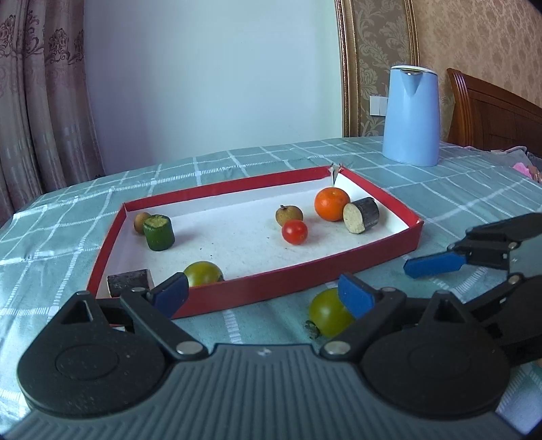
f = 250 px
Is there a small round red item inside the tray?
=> Yes, there is a small round red item in the tray.
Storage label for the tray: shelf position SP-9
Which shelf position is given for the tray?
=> The tray's shelf position is SP-9.
What depth does the camera see the kettle at (412, 115) at? Measure in meters. A rough figure will do.
=> Roughly 0.46 m.
What's the camera depth reading for the spot at pixel (102, 199)? Measure in meters. A rough figure will do.
=> Roughly 0.41 m.
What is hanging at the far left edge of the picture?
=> A curtain
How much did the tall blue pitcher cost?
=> The photo doesn't show what the pitcher cost, so I can't tell.
